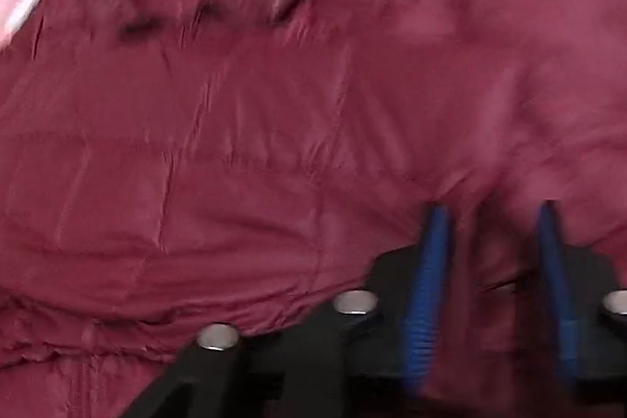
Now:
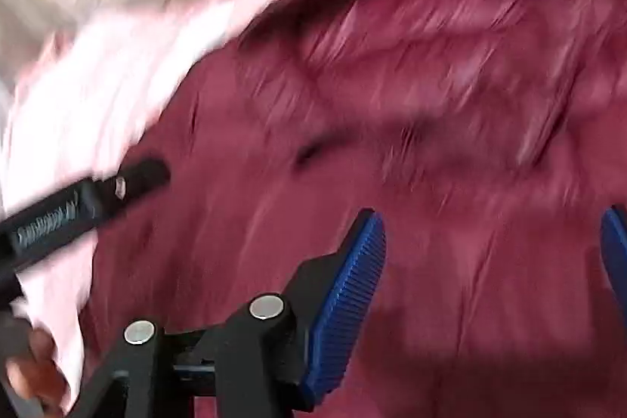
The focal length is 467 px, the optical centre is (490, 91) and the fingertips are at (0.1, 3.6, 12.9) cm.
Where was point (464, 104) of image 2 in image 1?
out of view
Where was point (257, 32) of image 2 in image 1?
out of view
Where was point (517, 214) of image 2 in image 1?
[261, 45]
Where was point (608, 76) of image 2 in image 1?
out of view
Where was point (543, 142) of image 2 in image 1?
[291, 1]
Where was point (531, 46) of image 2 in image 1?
out of view
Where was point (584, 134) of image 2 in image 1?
out of view
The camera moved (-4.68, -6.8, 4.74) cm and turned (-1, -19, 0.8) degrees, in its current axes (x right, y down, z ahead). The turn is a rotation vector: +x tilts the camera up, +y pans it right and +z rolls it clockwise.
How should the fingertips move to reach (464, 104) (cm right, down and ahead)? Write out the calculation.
Match in image 1: out of view, so can't triangulate
Estimated depth ≈ 21.4 cm
Right of the camera = (x − centre x) × depth ÷ focal length = (464 − 490) × 21.4 ÷ 467 = -1.2 cm
Down from the camera = (y − centre y) × depth ÷ focal length = (104 − 91) × 21.4 ÷ 467 = 0.6 cm
From the fingertips = (right, down, depth) − fingertips = (-1.2, 0.6, 21.4) − (0.1, 3.6, 12.9) = (-1.3, -3.0, 8.5) cm
Would closing now pinch that exact spot? no
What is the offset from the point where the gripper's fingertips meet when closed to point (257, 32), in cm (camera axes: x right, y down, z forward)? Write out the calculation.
Match in image 1: out of view, so can't triangulate
Estimated depth ≈ 28.1 cm
Right of the camera ≈ -15.5 cm
Down from the camera ≈ -3.9 cm
From the fingertips = (right, down, depth) − fingertips = (-15.5, -3.9, 28.1) − (0.1, 3.6, 12.9) = (-15.6, -7.5, 15.2) cm
Would closing now pinch that exact spot? no
